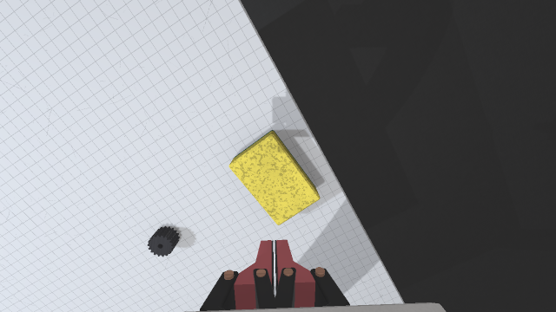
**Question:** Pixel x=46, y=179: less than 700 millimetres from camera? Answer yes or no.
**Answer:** Yes

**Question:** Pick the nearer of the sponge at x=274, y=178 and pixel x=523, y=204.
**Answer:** sponge at x=274, y=178

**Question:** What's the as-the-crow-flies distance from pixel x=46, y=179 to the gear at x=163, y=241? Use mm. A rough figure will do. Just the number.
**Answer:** 161

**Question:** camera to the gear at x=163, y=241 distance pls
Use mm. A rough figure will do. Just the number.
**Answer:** 275

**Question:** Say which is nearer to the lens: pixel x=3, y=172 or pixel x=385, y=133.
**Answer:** pixel x=3, y=172

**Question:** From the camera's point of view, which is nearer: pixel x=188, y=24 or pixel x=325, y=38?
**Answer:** pixel x=188, y=24

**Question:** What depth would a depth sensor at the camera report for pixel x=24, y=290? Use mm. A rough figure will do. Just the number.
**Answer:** 316

